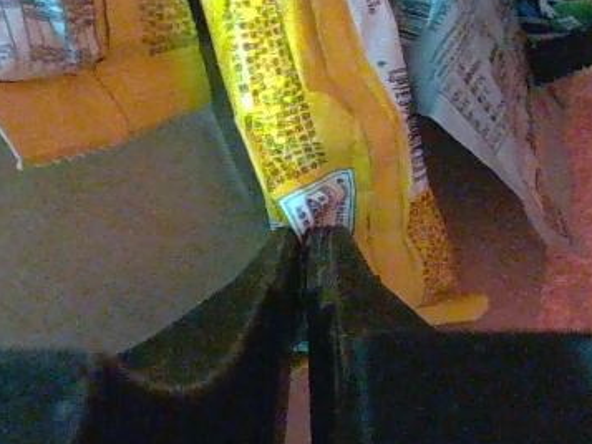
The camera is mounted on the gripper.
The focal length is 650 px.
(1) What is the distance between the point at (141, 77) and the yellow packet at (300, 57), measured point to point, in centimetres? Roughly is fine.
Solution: 3 cm
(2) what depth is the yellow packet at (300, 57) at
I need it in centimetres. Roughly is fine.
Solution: 13 cm
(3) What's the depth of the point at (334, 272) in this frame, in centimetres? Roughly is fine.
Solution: 11 cm
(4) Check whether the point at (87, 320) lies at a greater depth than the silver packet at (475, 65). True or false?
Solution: False
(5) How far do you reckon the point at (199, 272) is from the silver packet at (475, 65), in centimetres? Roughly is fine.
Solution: 8 cm
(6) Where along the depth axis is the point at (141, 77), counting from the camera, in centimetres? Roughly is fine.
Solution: 13 cm
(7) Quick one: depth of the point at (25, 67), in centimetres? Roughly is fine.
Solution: 11 cm
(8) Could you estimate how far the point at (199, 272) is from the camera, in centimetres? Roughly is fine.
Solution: 14 cm
